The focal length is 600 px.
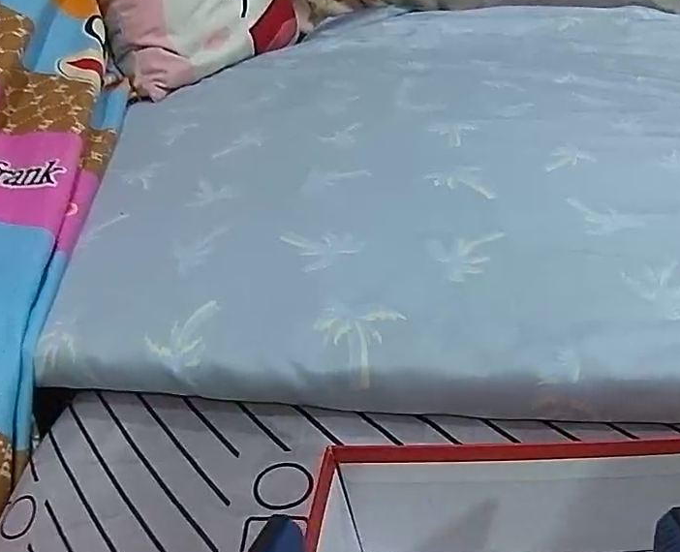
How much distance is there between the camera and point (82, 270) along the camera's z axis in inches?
14.27

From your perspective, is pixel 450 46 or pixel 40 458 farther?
pixel 450 46

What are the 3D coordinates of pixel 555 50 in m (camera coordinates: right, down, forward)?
(0.261, -0.299, 0.696)

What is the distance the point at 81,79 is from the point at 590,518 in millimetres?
577

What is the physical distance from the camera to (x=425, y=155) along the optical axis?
1.423 ft

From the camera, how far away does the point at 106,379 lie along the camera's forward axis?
29.5 centimetres

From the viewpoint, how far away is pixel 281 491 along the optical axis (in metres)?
0.24

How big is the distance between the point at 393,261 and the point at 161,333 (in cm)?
12.7

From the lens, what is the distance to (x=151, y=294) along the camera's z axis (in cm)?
32.3

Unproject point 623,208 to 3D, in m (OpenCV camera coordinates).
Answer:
(0.175, -0.046, 0.343)

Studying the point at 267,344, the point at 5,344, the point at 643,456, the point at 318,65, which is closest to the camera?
the point at 643,456

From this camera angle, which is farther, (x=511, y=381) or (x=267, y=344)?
(x=267, y=344)

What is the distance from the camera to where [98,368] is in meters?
0.29

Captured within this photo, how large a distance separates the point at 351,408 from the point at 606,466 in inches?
4.88

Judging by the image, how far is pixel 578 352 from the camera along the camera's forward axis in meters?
0.24

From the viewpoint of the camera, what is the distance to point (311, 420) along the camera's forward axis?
27.4 centimetres

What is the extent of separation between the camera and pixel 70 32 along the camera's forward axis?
0.61 m

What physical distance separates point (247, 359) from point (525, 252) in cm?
15.7

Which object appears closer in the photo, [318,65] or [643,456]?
[643,456]

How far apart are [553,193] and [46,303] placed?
324 millimetres

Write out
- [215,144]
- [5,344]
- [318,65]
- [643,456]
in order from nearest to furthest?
[643,456] < [5,344] < [215,144] < [318,65]

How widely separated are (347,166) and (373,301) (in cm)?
16.8

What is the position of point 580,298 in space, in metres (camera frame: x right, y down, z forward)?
(0.116, 0.010, 0.272)
